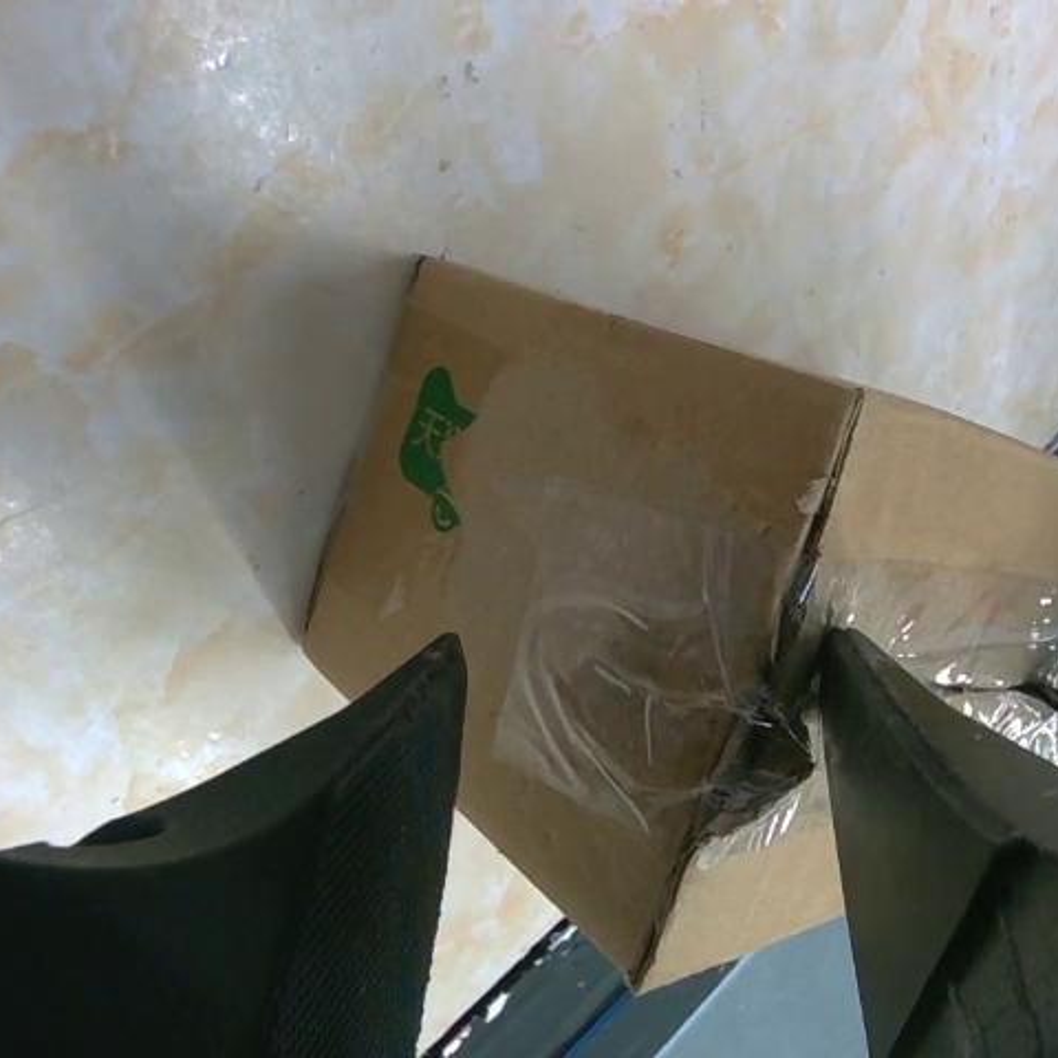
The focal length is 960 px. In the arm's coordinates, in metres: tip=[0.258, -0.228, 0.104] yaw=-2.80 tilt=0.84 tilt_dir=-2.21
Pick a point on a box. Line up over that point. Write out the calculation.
Box: pixel (640, 501)
Where the gripper would land: (646, 652)
Gap right in the picture ≈ 0.006 m
Gap up in the picture ≈ 0.022 m
Picture right, in the arm's axes = (cos(yaw), sin(yaw)) = (cos(-2.80), sin(-2.80)) = (-0.942, -0.335)
Picture up, in the arm's axes = (-sin(yaw), cos(yaw)) = (0.335, -0.942)
Move = gap right · picture right + gap up · picture up = 0.006 · (-0.942, -0.335) + 0.022 · (0.335, -0.942) = (0.002, -0.023) m
New position = tip + move = (0.258, -0.228) + (0.002, -0.023) = (0.260, -0.251) m
Length of the move = √(0.002² + (-0.023)²) = 0.023 m
Lined up before moving (within 0.02 m)? 0.023 ≥ 0.02, so no
